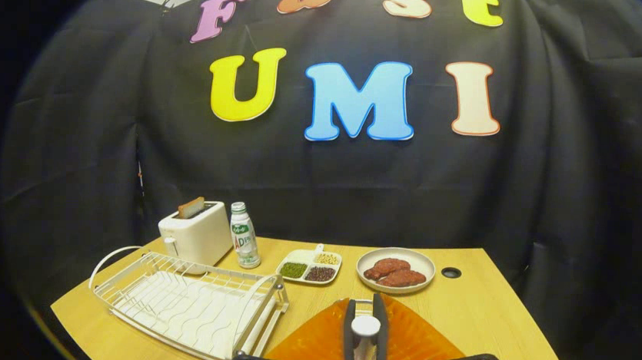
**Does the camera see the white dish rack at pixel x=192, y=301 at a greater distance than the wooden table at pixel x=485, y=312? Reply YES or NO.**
YES.

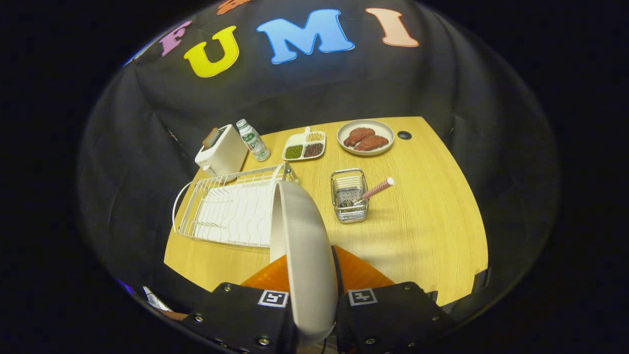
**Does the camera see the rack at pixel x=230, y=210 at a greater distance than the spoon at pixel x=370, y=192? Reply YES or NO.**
YES.

